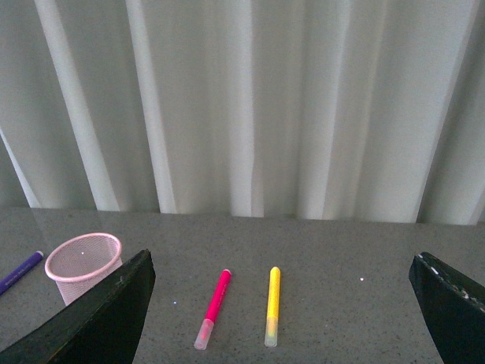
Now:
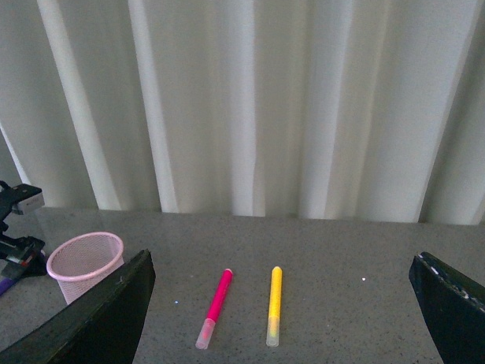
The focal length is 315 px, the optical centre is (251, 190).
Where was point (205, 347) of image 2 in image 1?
[204, 348]
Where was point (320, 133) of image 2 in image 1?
[318, 134]
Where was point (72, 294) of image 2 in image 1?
[71, 295]
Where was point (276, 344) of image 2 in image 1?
[275, 344]
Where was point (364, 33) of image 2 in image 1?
[362, 34]
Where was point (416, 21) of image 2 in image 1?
[413, 22]
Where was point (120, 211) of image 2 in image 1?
[118, 212]
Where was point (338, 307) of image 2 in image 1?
[336, 307]
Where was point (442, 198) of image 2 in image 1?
[440, 198]
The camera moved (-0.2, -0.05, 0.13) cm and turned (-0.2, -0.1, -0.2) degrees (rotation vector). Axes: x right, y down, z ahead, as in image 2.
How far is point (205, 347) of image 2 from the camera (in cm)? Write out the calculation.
Same point in image 1: (204, 348)
Lens distortion: small
With the camera's turn undone = (204, 348) rotated by (0.2, 0.1, 0.2) degrees = (204, 346)
Shift in x = 204 - 205 = -1 px, too small to triangulate
Estimated depth ≈ 38.6 cm
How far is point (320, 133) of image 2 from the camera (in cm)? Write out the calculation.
Same point in image 1: (318, 134)
Lens distortion: small
With the camera's turn undone = (318, 134) rotated by (0.2, 0.1, 0.2) degrees = (319, 133)
Shift in x = 319 - 320 = -1 px, too small to triangulate
Estimated depth ≈ 56.6 cm
